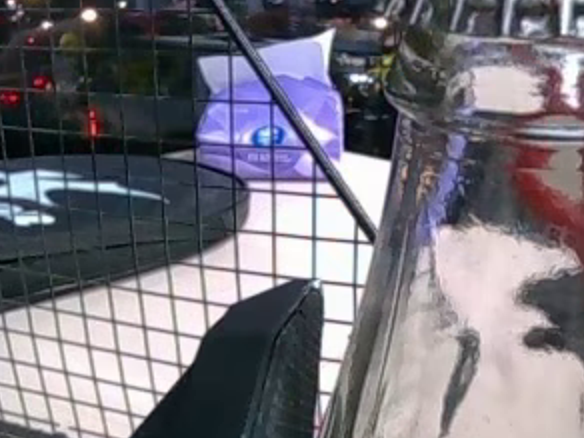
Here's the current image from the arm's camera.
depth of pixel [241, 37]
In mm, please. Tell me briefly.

The camera is separated from pixel [241, 37] by 199 millimetres.

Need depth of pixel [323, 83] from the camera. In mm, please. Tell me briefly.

The distance from the camera to pixel [323, 83] is 698 millimetres.

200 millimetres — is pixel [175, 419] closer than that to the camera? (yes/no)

Yes

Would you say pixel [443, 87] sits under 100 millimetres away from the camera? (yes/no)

Yes

